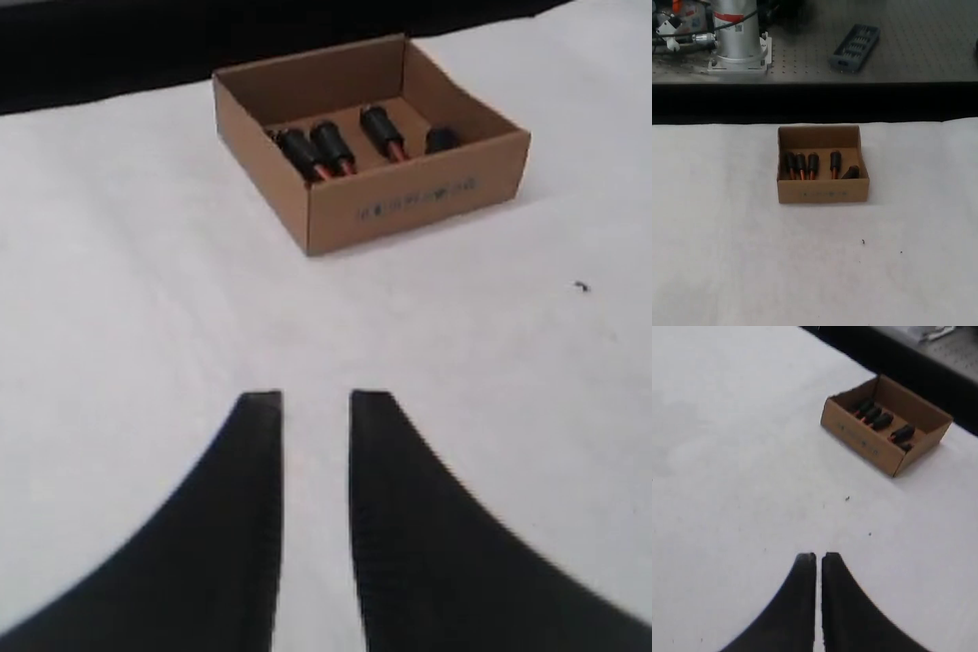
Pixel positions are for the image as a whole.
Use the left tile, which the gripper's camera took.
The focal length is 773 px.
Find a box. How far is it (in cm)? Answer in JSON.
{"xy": [409, 201], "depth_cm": 44.8}
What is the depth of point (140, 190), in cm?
49.0
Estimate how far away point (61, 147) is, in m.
0.525
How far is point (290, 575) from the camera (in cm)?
30.1
